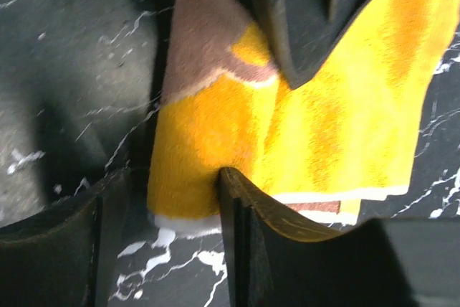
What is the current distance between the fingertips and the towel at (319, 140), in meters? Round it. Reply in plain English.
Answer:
The towel at (319, 140) is located 0.08 meters from the end effector's fingertips.
